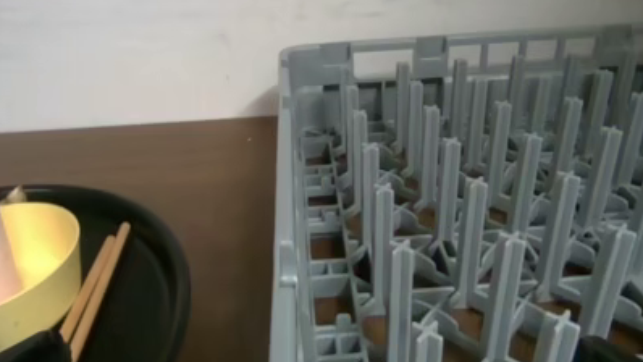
the shallow black tray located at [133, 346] separation from fingertips ... 0.261m
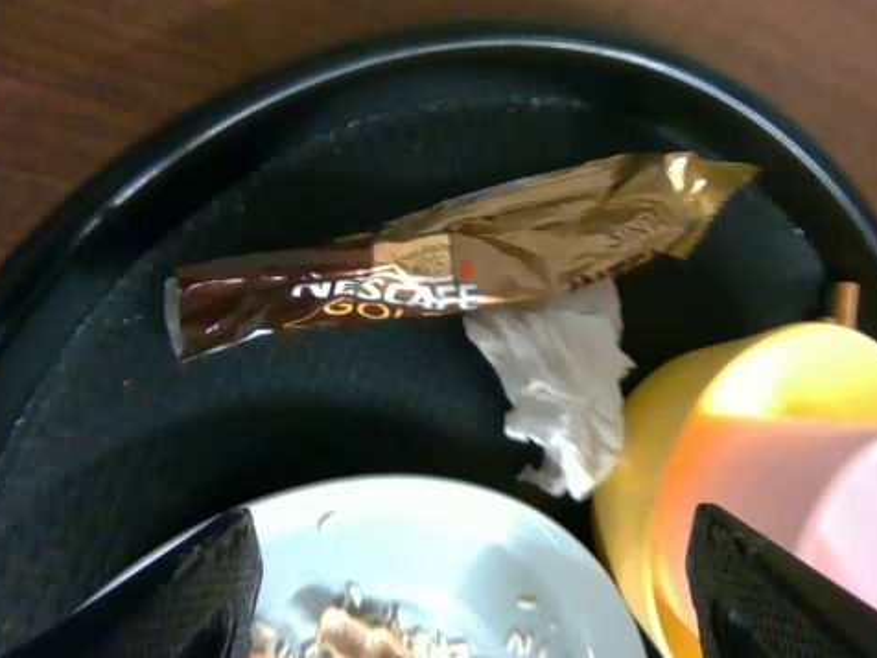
the pale grey round plate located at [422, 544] separation from fingertips ... 0.090m
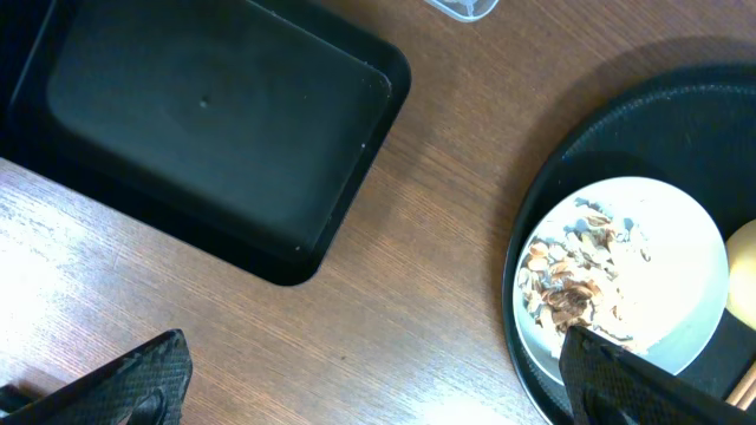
the black tray located at [670, 133] separation from fingertips ... 0.355m
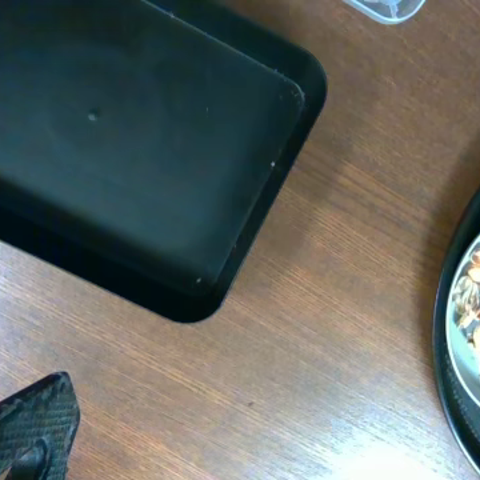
the black tray located at [92, 124] separation from fingertips ... 0.263m
